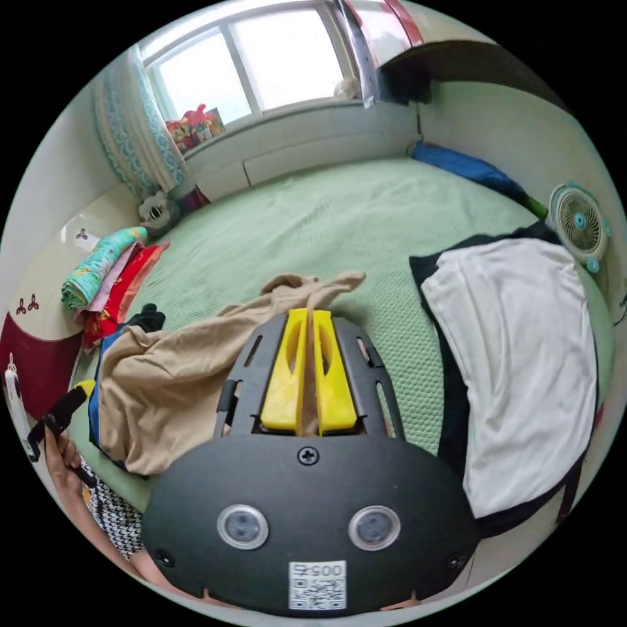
Checking: how far is the surface at (202, 307) from my camera right now?
The depth of the surface at (202, 307) is 407 millimetres.

Find the real distance, not the image one, between the surface at (287, 174) and the surface at (211, 311).
A string stretched from the surface at (287, 174) to the surface at (211, 311) would measure 1294 millimetres.

Estimate the true distance between the surface at (395, 270) and the surface at (158, 287).
The surface at (395, 270) and the surface at (158, 287) sit about 839 millimetres from each other.

Along the viewing direction, how far away is the surface at (336, 210)?
The surface at (336, 210) appears at a camera distance of 550 millimetres.

Please verify whether the lens is less than 620 millimetres from the surface at (395, 270).
Yes

Of the surface at (176, 210) and the surface at (158, 287), which one is farther from the camera?
Comparing the surface at (176, 210) and the surface at (158, 287), the more distant object is the surface at (176, 210).

need distance the surface at (202, 307) to the surface at (336, 210)
The real-world distance between the surface at (202, 307) and the surface at (336, 210) is approximately 502 millimetres.

i need the depth for the surface at (287, 174)
The picture puts the surface at (287, 174) at a depth of 1127 millimetres.

